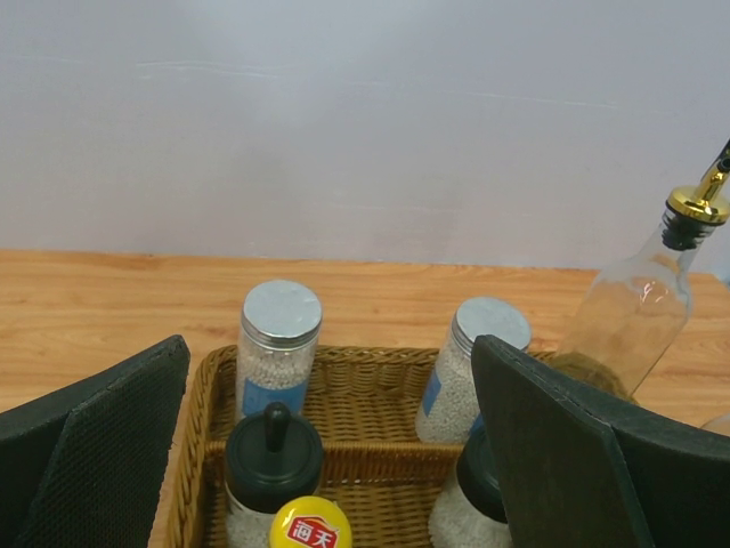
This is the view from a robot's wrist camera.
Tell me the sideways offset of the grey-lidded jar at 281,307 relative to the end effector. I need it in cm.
Maybe 4.0 cm to the left.

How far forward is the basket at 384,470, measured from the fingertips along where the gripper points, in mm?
It's 59 mm.

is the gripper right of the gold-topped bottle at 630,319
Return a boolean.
false

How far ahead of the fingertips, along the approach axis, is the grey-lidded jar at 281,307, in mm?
126 mm in the pointing direction.

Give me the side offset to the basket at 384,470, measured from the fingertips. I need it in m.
About 0.041 m to the right.

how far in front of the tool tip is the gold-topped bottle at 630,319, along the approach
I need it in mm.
Looks like 125 mm.

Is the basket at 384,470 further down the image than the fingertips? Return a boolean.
True.

